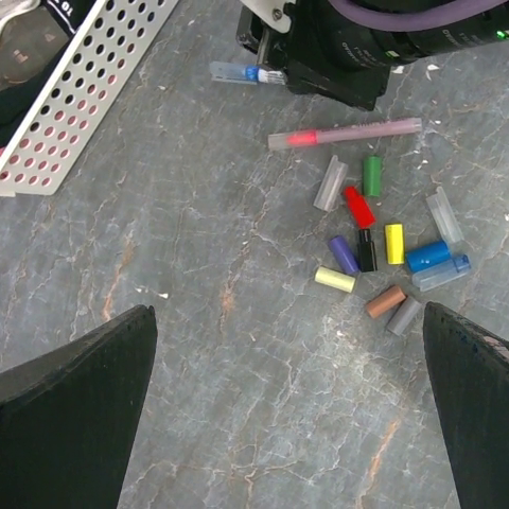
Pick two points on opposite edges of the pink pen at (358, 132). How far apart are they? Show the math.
Physical span ≈ 11.8 cm
Opposite edges: (268, 143), (421, 125)
Apparent span = √((421 - 268)² + (143 - 125)²) = 154 px
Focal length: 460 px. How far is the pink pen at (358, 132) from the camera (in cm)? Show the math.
Depth = focal length × physical span / apparent span = 460 × 11.8 / 154 = 35.2 cm
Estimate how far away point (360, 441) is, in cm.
36.7
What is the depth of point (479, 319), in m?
0.348
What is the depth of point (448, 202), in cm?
34.5
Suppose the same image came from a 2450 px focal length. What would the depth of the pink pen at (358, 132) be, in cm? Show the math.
Depth = focal length × physical span / apparent span = 2450 × 11.8 / 154 = 187.7 cm
